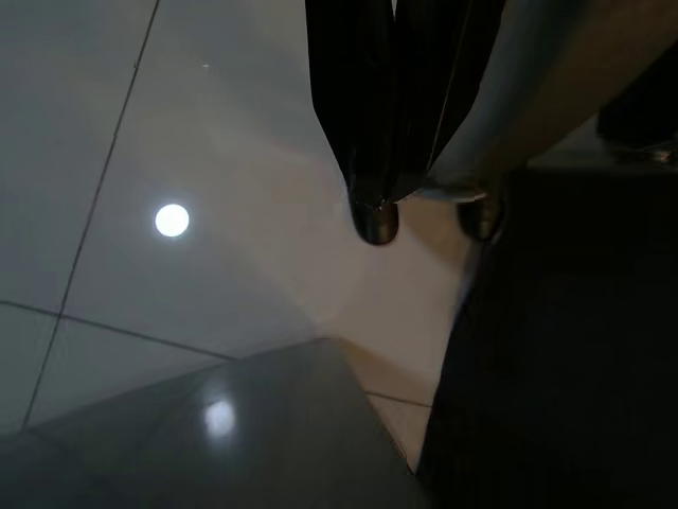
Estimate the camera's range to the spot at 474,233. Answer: 25.5 inches
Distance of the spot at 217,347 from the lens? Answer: 24.4 inches
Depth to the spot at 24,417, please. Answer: 23.6 inches
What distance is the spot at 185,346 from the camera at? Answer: 24.3 inches
